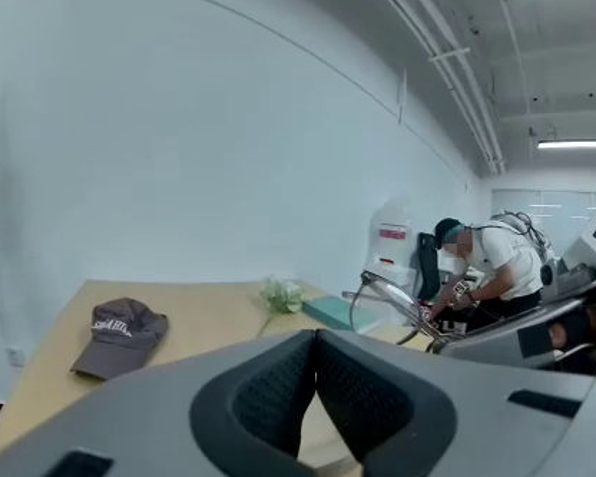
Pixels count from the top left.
Operator: Point [434, 59] or point [245, 135]: which one is farther away from the camera? Reply in plain English.
Robot: Point [434, 59] is the more distant one.
Operator: Point [164, 274] or point [149, 354]: which one is farther away from the camera? Reply in plain English.
Robot: Point [164, 274] is the more distant one.
Operator: Point [325, 139] or point [466, 105]: which one is farther away from the camera? Reply in plain English.
Robot: Point [466, 105] is the more distant one.
Operator: Work out how far point [224, 78] is from the camera's viewpoint. Reply in plain English.
Robot: It's roughly 97.0 cm from the lens.
